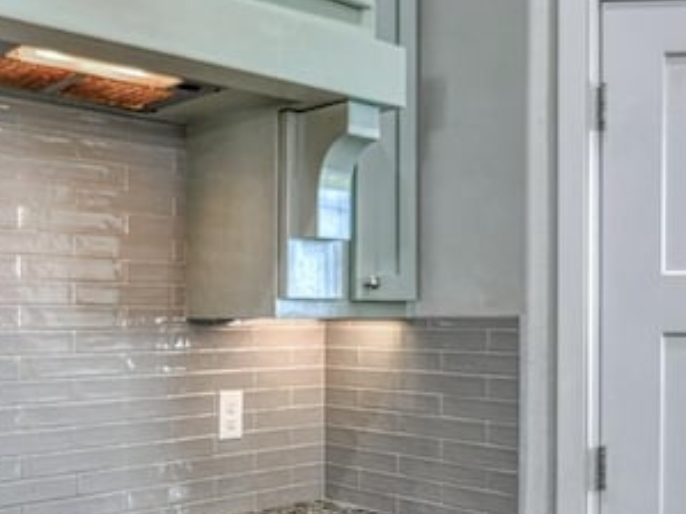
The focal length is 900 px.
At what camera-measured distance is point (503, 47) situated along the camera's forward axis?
2.17m

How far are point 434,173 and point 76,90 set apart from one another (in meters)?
0.90

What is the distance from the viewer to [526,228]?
2112 millimetres

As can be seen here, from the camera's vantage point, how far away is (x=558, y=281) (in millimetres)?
2087

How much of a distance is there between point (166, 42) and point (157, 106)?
0.46 meters

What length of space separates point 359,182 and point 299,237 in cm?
25

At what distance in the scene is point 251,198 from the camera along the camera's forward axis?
78.0 inches

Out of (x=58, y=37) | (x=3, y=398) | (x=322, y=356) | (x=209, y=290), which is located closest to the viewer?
(x=58, y=37)

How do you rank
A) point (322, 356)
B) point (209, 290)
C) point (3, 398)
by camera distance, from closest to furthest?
point (3, 398), point (209, 290), point (322, 356)

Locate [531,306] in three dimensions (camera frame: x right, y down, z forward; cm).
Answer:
(41, 11, 210)

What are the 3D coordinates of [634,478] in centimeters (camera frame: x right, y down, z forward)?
(63, 49, 208)

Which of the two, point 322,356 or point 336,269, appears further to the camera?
point 322,356

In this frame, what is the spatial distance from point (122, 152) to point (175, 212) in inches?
7.7

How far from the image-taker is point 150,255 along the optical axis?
2037 mm

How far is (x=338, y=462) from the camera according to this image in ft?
7.88

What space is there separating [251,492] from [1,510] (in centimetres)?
70

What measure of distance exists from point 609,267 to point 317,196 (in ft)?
2.21

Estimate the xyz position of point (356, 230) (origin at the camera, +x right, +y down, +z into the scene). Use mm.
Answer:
(26, -58, 2087)

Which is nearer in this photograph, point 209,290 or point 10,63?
point 10,63

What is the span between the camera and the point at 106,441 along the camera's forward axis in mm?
1927

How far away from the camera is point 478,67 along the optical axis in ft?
7.26

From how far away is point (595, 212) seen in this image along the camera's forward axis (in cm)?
211

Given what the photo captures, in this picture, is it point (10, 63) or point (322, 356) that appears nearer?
point (10, 63)
